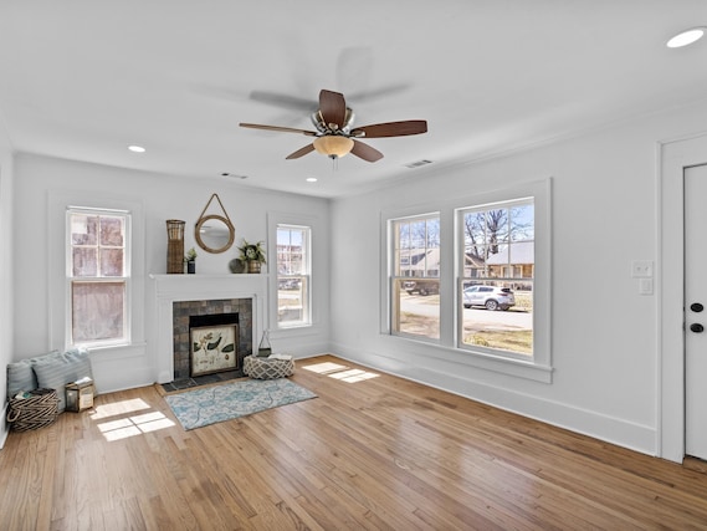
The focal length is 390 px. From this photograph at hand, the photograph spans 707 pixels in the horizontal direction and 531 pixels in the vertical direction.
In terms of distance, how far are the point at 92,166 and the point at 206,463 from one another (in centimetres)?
335

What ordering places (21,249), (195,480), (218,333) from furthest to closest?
(218,333), (21,249), (195,480)

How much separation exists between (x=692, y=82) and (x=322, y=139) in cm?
230

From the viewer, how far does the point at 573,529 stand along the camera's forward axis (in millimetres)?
2074

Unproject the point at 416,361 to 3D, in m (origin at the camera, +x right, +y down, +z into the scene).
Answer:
(0.76, 1.15, 4.72)

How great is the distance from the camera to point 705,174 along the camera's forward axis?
8.87ft

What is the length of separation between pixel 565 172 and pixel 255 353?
4.19 meters

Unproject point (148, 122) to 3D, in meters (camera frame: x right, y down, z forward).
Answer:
(-1.57, -1.09, 2.95)

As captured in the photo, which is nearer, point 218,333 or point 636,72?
point 636,72

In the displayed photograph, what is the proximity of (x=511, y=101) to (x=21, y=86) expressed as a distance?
10.3 ft

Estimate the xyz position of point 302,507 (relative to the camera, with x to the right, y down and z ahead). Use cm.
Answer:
(-30, 140, 224)

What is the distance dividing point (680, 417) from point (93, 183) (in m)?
5.63

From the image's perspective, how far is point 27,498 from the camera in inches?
91.2

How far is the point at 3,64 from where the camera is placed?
2.11 m

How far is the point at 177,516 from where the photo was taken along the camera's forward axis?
2147 mm

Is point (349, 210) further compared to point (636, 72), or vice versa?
point (349, 210)

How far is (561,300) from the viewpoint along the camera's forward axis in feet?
11.2

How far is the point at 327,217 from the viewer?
20.1ft

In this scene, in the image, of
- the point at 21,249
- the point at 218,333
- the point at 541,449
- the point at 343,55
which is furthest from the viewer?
the point at 218,333

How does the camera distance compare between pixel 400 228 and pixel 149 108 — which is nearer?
pixel 149 108

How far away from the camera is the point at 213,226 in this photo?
4.97 m

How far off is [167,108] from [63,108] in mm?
722

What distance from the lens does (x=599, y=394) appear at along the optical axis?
3.18m
